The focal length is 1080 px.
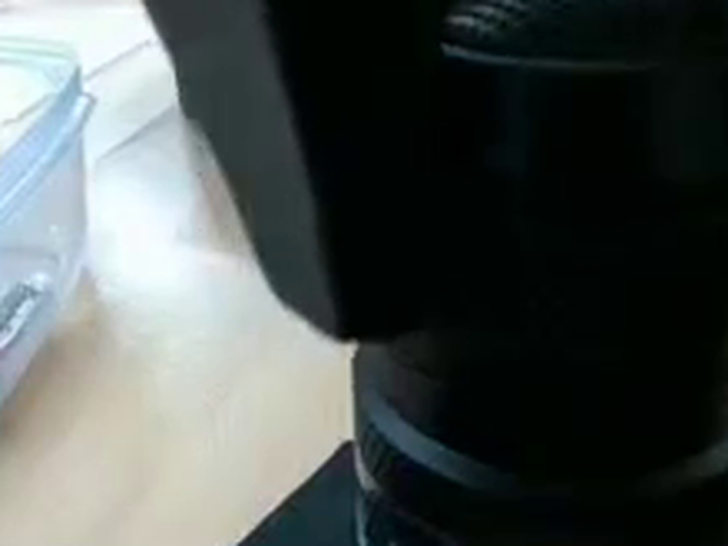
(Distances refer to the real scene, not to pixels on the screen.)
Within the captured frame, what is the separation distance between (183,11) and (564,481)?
35 mm

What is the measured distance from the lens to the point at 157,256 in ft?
0.861

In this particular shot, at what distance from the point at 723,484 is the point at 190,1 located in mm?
44

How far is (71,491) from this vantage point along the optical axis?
0.621 ft

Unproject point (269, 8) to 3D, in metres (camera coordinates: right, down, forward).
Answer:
(-0.004, -0.012, 0.049)

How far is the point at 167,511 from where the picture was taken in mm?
183

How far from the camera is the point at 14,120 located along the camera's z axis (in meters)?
0.340

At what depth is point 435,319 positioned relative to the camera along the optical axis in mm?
63

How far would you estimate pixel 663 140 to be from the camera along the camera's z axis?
0.056 m

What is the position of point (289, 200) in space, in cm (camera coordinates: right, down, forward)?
(-0.4, -0.4, 5.7)

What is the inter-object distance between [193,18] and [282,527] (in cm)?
4.4

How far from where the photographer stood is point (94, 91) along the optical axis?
36.6 centimetres

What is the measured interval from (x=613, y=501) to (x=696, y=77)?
26mm

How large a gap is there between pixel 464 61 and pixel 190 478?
147 millimetres

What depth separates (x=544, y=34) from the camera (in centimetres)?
6.2

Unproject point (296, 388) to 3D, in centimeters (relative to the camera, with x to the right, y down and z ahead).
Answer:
(-1.3, 2.3, 21.2)

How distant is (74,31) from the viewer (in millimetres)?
424

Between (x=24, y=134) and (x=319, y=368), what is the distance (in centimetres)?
7.6
